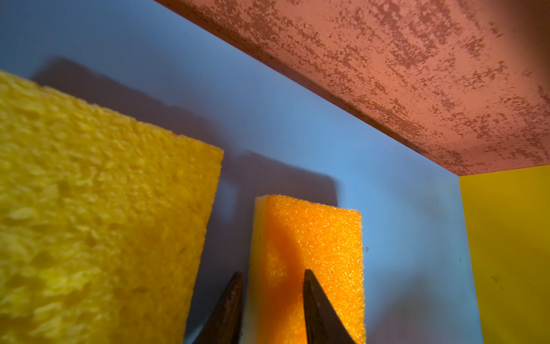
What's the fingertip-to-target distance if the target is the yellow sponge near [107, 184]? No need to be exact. 8cm.
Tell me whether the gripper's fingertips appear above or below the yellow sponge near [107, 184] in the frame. Below.
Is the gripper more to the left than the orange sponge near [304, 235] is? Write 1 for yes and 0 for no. 1
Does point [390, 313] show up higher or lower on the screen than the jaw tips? Lower.
